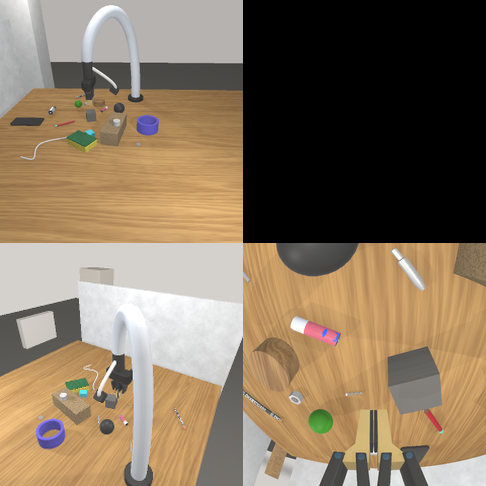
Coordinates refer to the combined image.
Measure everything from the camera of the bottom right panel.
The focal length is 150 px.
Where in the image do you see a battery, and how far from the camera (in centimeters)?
[315,330], 13.4 centimeters

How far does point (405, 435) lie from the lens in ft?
0.865

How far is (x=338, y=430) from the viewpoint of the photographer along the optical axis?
10.85 inches

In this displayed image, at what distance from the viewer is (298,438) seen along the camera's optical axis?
33.8 centimetres

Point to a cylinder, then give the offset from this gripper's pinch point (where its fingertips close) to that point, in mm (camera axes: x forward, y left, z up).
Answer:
(274, 364), offset (19, 105, 46)

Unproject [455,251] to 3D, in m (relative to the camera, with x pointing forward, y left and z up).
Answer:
(0.086, -0.076, 0.096)

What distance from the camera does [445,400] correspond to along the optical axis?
0.632 ft

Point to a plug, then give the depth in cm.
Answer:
[409, 269], 9.7 cm

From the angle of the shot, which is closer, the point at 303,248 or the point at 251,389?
the point at 303,248

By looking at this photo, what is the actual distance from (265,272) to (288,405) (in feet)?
0.714

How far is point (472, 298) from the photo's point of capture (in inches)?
4.23

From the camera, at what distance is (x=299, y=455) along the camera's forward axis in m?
0.464

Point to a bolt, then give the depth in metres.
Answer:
(353,393), 0.196 metres

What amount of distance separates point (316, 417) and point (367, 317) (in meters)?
0.159

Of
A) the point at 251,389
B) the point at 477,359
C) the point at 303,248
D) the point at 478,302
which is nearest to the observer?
the point at 303,248

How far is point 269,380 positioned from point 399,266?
186 mm

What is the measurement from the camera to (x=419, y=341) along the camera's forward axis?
5.66 inches

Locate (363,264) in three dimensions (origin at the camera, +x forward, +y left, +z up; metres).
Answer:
(0.106, 0.002, 0.083)

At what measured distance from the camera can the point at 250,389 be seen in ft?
0.770

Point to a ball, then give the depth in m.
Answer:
[320, 421], 0.204 m

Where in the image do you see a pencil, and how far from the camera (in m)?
(433,420), 0.211 m

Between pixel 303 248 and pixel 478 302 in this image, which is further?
pixel 478 302

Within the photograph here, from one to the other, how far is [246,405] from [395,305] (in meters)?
0.388
